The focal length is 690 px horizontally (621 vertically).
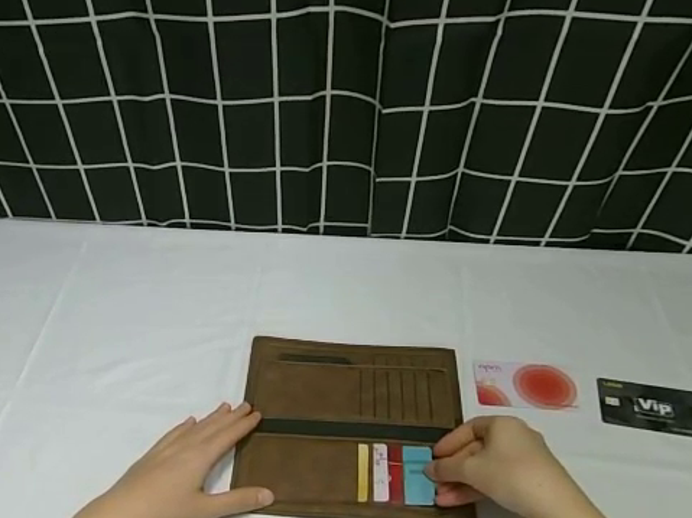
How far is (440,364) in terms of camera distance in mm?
618

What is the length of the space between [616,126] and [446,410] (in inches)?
12.80

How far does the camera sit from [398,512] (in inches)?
19.88

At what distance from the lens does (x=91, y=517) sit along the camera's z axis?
43.4 centimetres

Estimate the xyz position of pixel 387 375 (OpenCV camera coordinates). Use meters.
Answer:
(0.035, 0.113, 0.600)

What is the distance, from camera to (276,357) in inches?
24.06

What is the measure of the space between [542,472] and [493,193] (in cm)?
36.0

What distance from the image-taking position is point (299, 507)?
19.75 inches

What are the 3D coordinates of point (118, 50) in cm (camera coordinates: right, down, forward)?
(-20.4, -20.6, 61.5)

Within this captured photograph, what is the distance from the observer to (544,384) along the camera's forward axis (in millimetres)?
619

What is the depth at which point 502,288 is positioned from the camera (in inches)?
28.19

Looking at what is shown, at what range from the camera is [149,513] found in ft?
1.44

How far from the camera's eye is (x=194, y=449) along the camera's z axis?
49.5 centimetres

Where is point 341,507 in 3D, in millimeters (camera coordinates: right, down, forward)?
(-3, 208, 503)
